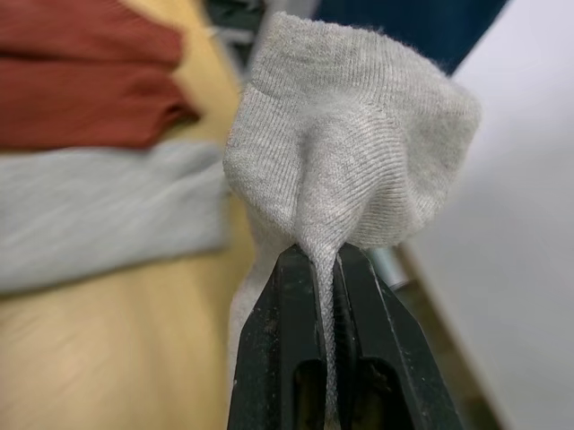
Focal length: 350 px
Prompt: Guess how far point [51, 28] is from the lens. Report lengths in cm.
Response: I'd estimate 25.4 centimetres.

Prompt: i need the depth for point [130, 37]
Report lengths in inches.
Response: Looks like 11.4 inches.

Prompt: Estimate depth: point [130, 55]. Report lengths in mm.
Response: 278 millimetres or so.

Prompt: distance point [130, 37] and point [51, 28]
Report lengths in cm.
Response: That's roughly 5.6 centimetres.

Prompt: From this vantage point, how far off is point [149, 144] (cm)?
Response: Somewhere near 23.5 centimetres.

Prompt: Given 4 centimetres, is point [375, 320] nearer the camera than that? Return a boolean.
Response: False

